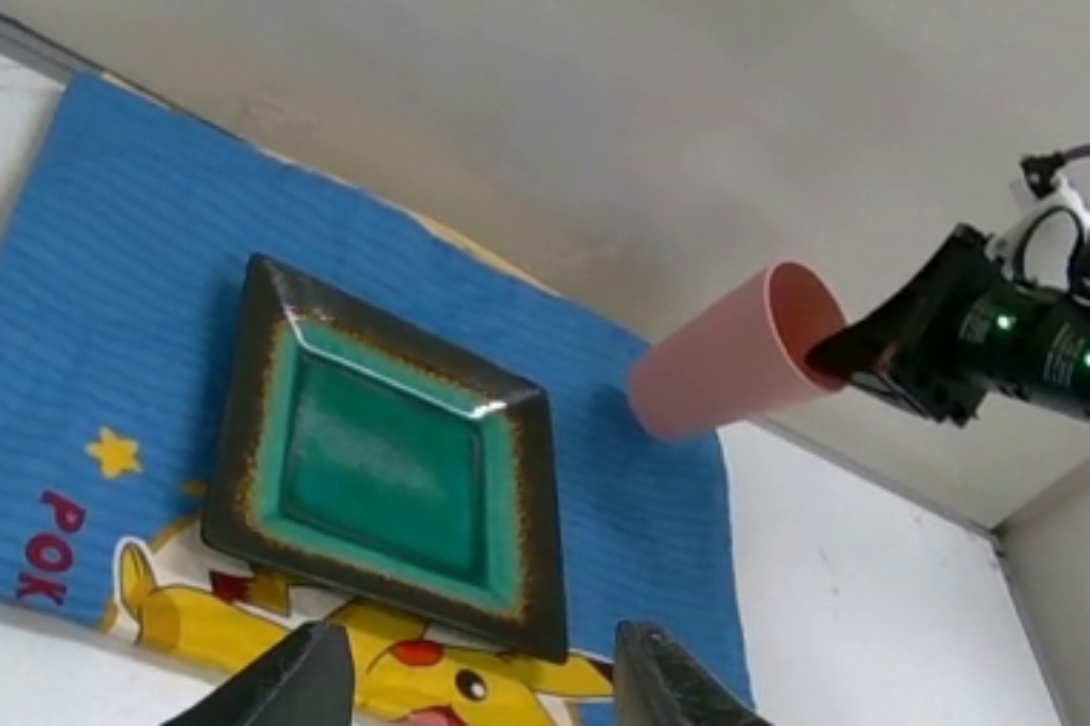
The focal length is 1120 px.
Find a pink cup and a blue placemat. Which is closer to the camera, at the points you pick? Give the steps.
Pink cup: at (730, 367), depth ≈ 66.9 cm
Blue placemat: at (64, 467), depth ≈ 49.6 cm
Depths: 49.6 < 66.9
Closer to the camera: blue placemat
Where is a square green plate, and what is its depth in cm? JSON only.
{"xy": [387, 461], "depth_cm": 61.5}
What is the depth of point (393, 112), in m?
0.720
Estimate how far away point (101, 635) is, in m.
0.469
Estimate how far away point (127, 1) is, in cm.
65.4
